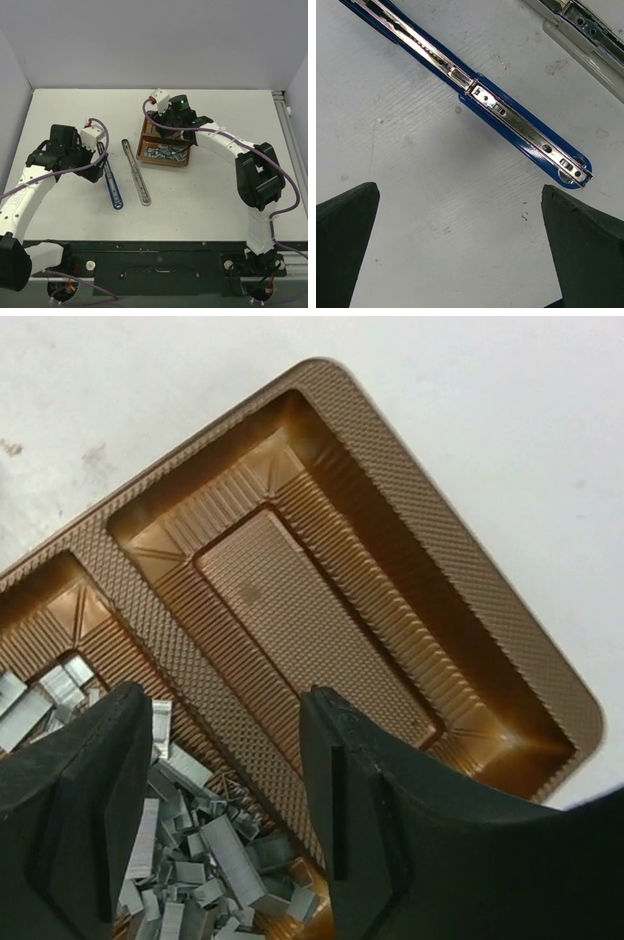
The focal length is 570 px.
Do you need to move left to be aligned with the staples @ (x=203, y=835)?
[A] Yes
[B] No
A

